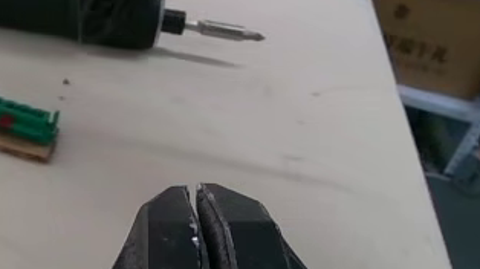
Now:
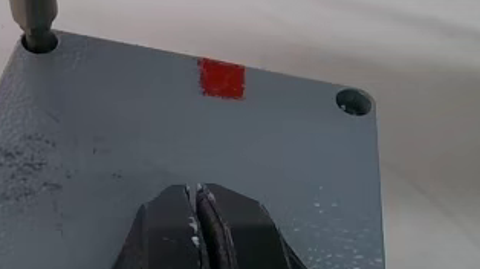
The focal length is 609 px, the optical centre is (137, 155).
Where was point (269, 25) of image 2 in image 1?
[3, 249]
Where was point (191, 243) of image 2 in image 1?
on the gripper
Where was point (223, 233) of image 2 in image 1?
on the gripper
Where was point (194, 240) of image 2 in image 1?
on the gripper
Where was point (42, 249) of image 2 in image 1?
out of view
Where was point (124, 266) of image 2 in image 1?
on the gripper
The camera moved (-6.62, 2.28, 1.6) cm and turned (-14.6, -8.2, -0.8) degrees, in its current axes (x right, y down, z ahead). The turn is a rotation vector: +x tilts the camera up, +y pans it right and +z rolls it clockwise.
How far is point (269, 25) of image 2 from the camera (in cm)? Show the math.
In image 1: (3, 249)
Lens distortion: small
Corrected for the turn = (3, 249) rotated by (14.6, 8.2, 0.8) degrees = (93, 91)
Shift in x = 93 − 269 = -176 px
Pixels from centre = 93 − 137 = -44 px
Depth = (focal length × move right − pixels from centre × move ahead) ÷ shift = (609 × (-6.62) − (-44) × 1.6) ÷ (-176) = (-4031.58 − (-70.4)) ÷ (-176) = -3961.18 ÷ (-176) = 22.5 cm
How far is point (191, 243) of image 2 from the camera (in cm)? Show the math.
In image 1: it moves with the camera, so can't triangulate
Depth ≈ 8.2 cm
